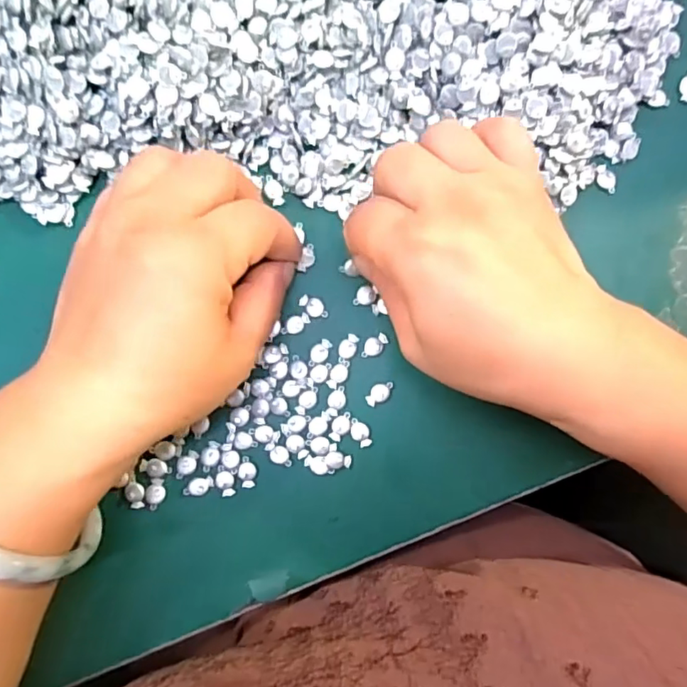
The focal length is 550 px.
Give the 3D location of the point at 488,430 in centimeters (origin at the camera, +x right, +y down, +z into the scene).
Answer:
(6.9, 4.2, 25.3)

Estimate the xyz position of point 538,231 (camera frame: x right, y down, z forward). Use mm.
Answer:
(71, -39, 199)

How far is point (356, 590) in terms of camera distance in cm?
21.8

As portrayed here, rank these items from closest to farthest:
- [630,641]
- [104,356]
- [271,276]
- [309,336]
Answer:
[630,641]
[104,356]
[271,276]
[309,336]

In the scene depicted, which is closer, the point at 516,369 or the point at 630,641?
the point at 630,641

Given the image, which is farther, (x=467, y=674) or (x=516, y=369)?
(x=516, y=369)

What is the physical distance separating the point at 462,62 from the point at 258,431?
0.603 feet

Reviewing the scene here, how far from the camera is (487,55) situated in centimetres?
24.1

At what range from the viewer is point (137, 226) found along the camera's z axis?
194 mm

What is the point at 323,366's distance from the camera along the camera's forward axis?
25.7 cm

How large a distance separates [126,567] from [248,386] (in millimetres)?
102

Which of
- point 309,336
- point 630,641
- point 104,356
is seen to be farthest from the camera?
point 309,336

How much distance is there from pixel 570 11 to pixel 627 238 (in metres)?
0.100

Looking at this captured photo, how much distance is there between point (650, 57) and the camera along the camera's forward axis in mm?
261

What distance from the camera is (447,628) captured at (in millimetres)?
173

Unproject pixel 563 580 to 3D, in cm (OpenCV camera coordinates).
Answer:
(8.0, 8.6, 18.7)

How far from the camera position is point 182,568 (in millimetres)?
251

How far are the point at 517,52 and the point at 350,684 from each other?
0.252 m

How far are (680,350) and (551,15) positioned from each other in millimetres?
148

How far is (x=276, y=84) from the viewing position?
25.7cm

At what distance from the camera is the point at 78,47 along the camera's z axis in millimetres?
244

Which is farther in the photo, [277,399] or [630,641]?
[277,399]

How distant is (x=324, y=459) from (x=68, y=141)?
0.178 meters
